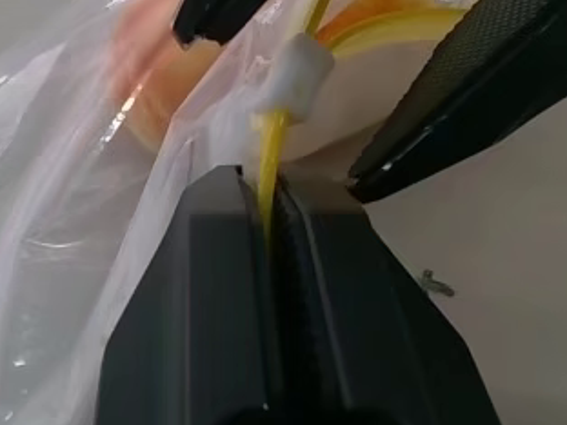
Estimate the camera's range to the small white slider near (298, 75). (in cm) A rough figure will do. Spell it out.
Nine centimetres.

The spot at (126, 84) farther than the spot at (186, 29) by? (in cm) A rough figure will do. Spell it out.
Nine centimetres.

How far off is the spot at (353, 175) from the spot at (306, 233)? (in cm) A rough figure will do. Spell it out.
Three centimetres.

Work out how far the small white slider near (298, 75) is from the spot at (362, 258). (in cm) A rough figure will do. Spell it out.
Three centimetres.

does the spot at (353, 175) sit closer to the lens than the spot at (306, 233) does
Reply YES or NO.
NO.

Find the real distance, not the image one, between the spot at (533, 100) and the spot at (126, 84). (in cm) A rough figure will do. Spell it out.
Twelve centimetres.

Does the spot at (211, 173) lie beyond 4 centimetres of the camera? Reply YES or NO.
YES.

